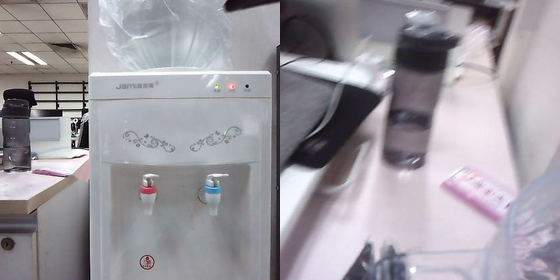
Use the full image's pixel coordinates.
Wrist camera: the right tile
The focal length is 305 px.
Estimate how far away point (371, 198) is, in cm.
39.2
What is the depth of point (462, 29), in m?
0.651
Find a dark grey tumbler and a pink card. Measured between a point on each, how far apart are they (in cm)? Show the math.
Dark grey tumbler: at (417, 98), depth ≈ 39.2 cm
Pink card: at (481, 192), depth ≈ 41.4 cm
Offset in the image plane ≈ 15.3 cm
Depth offset = 41.4 - 39.2 = 2.2 cm
Total distance = √(offset in the image plane² + depth offset²) = √(15.3² + 2.2²) = 15.5 cm
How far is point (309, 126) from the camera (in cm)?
37.8
